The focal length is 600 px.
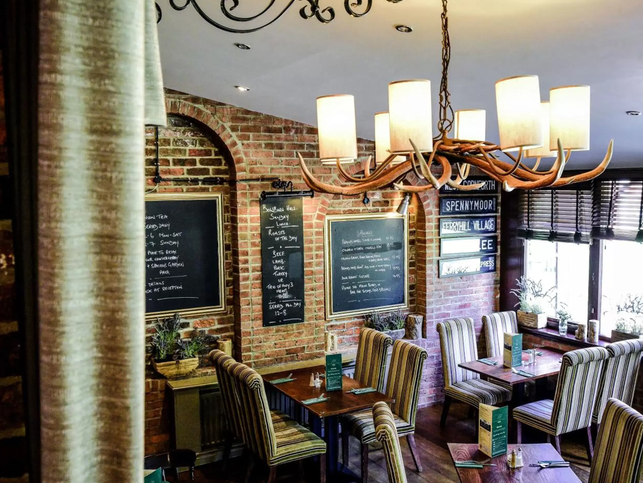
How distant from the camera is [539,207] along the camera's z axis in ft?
19.1

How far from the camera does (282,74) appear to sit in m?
3.60

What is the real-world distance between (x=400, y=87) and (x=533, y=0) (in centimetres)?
65

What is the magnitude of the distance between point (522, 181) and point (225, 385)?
2.79 m

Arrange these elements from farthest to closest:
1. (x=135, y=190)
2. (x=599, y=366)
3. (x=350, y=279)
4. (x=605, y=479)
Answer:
(x=350, y=279) → (x=599, y=366) → (x=605, y=479) → (x=135, y=190)

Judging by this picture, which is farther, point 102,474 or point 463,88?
point 463,88

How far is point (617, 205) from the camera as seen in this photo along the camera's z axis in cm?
512

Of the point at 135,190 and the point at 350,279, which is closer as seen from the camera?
the point at 135,190

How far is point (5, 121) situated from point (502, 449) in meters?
3.09

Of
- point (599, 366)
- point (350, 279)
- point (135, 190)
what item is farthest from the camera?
point (350, 279)

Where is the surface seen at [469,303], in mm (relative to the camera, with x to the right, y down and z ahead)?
(1474, 615, 5928)

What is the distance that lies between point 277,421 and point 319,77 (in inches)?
96.0

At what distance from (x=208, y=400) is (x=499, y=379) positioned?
2.26 metres

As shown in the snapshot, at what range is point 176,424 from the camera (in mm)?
4485

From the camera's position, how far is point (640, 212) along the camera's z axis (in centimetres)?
493

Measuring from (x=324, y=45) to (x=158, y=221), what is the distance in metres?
2.17

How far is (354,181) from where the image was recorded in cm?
235

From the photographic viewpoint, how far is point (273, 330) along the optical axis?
489 centimetres

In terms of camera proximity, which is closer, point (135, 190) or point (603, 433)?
point (135, 190)

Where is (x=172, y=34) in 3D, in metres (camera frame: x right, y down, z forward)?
(-0.78, -1.07, 3.13)

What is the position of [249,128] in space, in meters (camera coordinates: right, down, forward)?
(-0.56, -0.89, 4.71)

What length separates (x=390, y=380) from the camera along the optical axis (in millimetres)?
4658

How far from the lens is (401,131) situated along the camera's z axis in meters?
1.93
